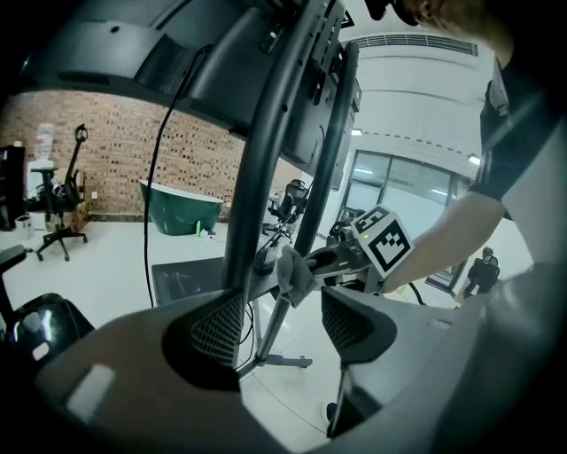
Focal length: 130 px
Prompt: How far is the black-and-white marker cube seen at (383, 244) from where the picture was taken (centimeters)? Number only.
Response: 13.9

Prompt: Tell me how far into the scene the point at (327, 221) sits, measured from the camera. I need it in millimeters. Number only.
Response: 3672

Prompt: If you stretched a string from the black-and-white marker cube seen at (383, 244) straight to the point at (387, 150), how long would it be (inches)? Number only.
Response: 161.2

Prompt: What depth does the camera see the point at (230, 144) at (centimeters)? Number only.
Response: 226.3

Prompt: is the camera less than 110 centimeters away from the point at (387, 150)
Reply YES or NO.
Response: NO.

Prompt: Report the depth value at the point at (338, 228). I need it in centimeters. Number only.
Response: 187.3

